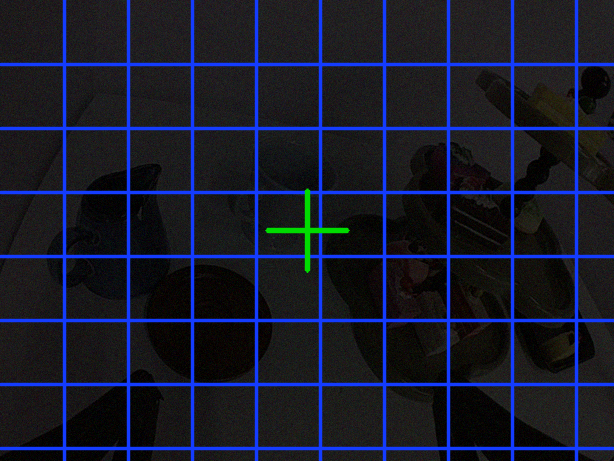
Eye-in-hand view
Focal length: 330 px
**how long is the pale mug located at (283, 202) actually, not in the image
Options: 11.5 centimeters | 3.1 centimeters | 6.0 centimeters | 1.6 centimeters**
11.5 centimeters

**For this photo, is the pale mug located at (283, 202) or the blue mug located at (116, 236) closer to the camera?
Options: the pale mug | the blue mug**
the blue mug

